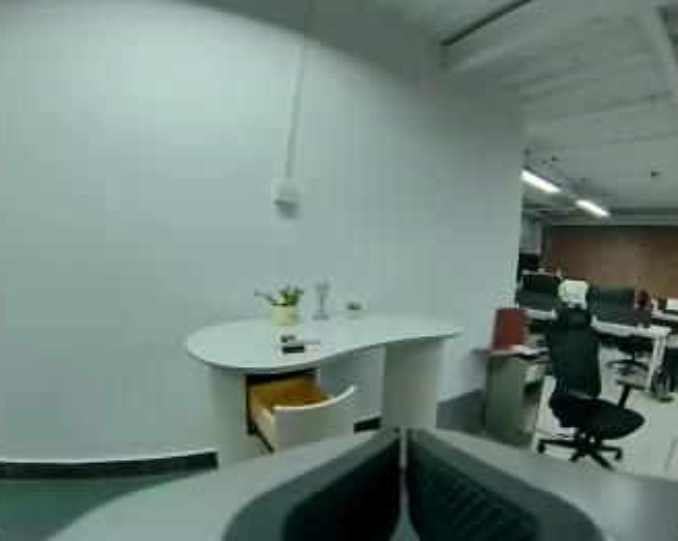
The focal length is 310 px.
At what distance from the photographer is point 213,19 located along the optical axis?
1278mm

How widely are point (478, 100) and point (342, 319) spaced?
1.968 metres

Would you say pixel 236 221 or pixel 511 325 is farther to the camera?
pixel 511 325

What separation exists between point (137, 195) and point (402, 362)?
1399mm

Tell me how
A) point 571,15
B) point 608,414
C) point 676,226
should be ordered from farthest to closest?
point 676,226 > point 608,414 > point 571,15

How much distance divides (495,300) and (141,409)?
96.28 inches

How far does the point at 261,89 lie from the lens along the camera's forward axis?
1.422 metres

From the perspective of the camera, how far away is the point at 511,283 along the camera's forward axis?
7.900ft

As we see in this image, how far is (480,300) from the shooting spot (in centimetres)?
223.4

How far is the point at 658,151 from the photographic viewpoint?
93.79 inches

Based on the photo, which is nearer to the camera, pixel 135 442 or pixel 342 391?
pixel 135 442

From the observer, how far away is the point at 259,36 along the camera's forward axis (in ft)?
4.539

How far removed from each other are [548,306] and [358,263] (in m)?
3.438

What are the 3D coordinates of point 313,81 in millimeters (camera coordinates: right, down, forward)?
(-166, -995, 1530)

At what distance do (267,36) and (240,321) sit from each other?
1408 millimetres

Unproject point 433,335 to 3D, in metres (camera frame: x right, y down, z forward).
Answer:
(0.402, 0.286, 1.287)

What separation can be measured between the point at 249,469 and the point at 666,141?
4.391m

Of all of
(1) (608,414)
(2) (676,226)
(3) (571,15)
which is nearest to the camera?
(3) (571,15)

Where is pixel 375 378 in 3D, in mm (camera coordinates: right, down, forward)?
(206, 662, 1825)

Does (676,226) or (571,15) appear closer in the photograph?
(571,15)

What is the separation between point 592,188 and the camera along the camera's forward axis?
13.476ft

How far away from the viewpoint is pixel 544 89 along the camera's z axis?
2.182 metres

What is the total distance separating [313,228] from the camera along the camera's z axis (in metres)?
1.602
